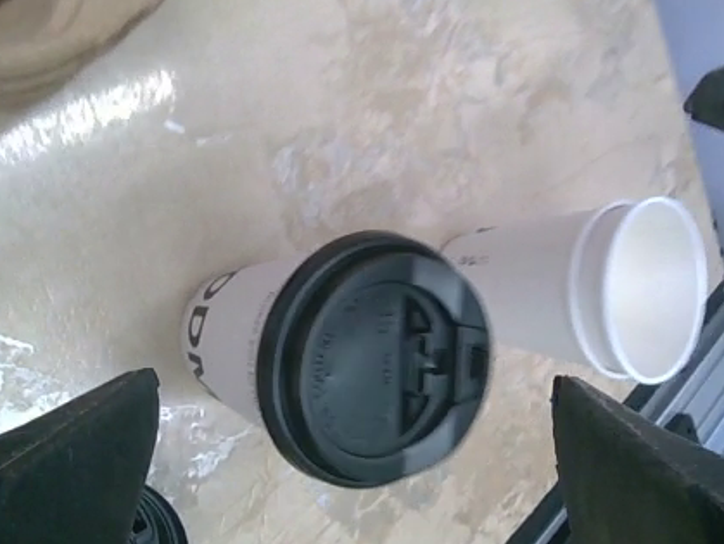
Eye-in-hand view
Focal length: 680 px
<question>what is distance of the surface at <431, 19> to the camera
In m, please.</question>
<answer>About 0.397 m.</answer>
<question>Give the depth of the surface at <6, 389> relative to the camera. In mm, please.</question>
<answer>About 268 mm.</answer>
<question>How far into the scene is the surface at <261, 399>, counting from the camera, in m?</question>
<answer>About 0.214 m.</answer>
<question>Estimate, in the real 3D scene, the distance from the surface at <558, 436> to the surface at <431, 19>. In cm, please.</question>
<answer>About 31.6 cm.</answer>
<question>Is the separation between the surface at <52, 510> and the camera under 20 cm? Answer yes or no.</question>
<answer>Yes.</answer>
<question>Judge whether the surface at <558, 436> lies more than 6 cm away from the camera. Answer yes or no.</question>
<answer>Yes.</answer>
